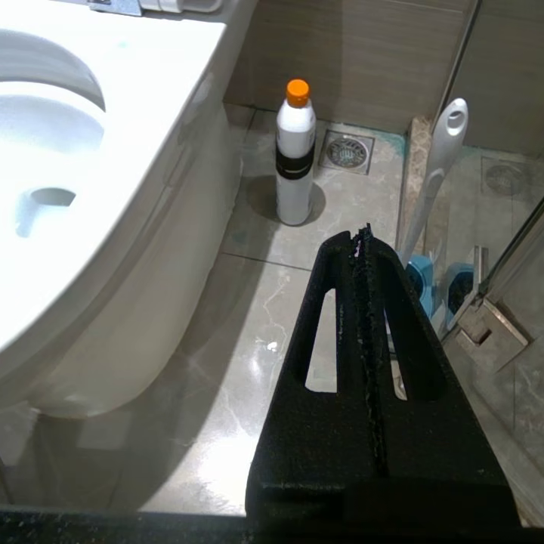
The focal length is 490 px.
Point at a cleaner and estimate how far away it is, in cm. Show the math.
Pixel: (296, 114)
Endpoints: (275, 151), (313, 152)
Size in pixels = √((313 − 275)² + (152 − 151)²) = 38 px
Actual size ≈ 5.7 cm
Depth = focal length × actual size ÷ size in pixels = 490 × 5.7 ÷ 38 = 73.5 cm
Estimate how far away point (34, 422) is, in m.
0.699
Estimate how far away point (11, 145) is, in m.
0.578
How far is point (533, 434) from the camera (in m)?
0.672
